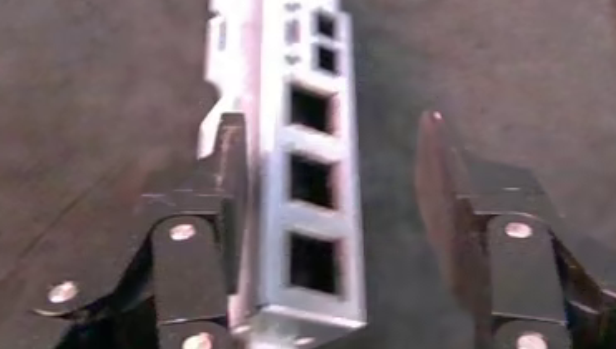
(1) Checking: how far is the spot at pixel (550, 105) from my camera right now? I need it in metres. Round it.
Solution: 0.28 m
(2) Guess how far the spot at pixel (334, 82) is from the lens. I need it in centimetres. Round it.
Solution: 18 cm
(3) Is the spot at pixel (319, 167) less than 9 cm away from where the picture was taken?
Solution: no
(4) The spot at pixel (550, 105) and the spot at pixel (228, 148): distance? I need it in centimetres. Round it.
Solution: 17 cm
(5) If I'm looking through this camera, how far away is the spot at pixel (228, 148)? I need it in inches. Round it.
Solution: 6 in
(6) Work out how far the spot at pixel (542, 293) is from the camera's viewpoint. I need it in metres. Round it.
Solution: 0.10 m
